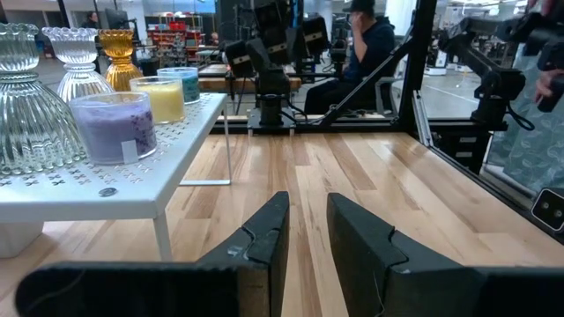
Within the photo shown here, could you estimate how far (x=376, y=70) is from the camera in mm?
750

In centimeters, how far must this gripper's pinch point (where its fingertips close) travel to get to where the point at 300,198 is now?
35.6

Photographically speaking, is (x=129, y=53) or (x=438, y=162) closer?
(x=129, y=53)

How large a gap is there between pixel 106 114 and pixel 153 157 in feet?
0.14

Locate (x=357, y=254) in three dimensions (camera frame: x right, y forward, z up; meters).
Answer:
(0.019, 0.073, -0.024)

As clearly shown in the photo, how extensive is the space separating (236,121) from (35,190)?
64.4 centimetres

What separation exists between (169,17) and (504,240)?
375.5cm

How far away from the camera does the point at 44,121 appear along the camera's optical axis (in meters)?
0.20

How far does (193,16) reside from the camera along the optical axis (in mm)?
3263

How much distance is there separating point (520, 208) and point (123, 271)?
0.56 m

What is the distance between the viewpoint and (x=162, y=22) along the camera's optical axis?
3281mm

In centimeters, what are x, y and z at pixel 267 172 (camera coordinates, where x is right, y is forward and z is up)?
(-3.2, 55.1, -2.1)

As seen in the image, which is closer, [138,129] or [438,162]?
[138,129]

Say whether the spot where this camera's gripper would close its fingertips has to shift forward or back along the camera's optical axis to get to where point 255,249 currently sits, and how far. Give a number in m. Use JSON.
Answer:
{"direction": "back", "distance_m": 0.046}

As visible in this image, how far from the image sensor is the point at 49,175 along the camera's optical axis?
0.19 meters

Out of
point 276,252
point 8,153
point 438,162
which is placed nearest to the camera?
point 276,252

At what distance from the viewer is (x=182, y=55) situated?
132.74 inches

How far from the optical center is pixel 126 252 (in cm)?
34.4

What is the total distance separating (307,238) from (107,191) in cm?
26.0

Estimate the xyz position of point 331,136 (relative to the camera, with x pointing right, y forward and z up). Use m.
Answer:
(0.125, 0.753, 0.066)

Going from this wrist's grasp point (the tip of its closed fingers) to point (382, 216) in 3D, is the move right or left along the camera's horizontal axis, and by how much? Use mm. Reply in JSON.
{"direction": "right", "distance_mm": 134}

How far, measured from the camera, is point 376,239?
0.07 metres

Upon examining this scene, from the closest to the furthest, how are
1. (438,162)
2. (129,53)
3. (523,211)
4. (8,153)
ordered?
(8,153) → (129,53) → (523,211) → (438,162)

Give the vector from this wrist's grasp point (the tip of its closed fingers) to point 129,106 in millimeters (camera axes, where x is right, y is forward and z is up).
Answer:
(-118, 89, 58)

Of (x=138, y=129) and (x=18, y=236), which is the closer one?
(x=138, y=129)

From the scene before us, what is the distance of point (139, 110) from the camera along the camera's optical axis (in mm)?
202

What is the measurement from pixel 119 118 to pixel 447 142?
799 mm
